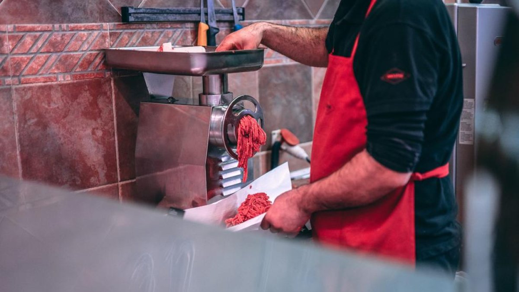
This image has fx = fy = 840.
Input: What's the length of the vector from the meat grinder at pixel column 190, row 124 to the white butcher paper at pixel column 234, row 201 in m?
Output: ~0.27 m
Input: distance from the point at column 30, row 226 to the grinder feed tray at pixel column 184, row 60 in m?
Output: ~0.96 m
Input: i need the depth for the grinder feed tray
(in m)
Output: ~2.27 m
Input: What's the range from the camera to the point at column 30, row 226 in m?
Output: ~1.40 m
Input: Not the pixel distance, the real one: how far is the ground meat at pixel column 248, row 141 from the point at column 394, row 23 in m?
Output: ~0.71 m
Input: Pick the farther one: the point at column 394, row 23 or the white butcher paper.
Output: The white butcher paper
Input: Estimate depth: the point at column 228, row 123. (in m)
Output: ~2.36 m
